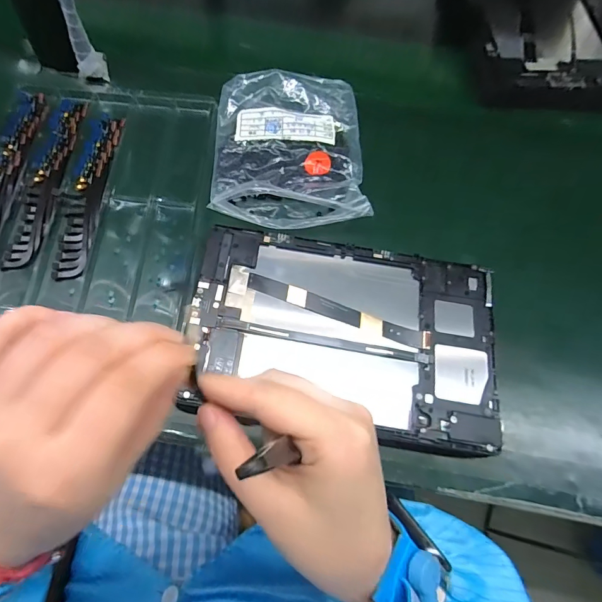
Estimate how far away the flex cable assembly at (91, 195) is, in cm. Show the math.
Edges: (107, 114), (62, 281)
Physical span ≈ 16.3 cm
Span in pixels = √((107 - 62)² + (281 - 114)²) = 173 px
Focal length ≈ 380 px
Distance from the camera = focal length · physical span / span in pixels = 380 · 16.3 / 173 = 35.8 cm
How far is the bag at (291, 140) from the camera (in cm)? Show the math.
Edges: (208, 205), (371, 205)
Physical span ≈ 16.0 cm
Span in pixels = 371 - 208 = 163 px
Distance from the camera = focal length · physical span / span in pixels = 380 · 16.0 / 163 = 37.3 cm
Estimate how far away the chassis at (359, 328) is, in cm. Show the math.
Edges: (183, 314), (495, 369)
Physical span ≈ 24.9 cm
Span in pixels = √((495 - 183)² + (369 - 314)²) = 317 px
Distance from the camera = focal length · physical span / span in pixels = 380 · 24.9 / 317 = 29.8 cm
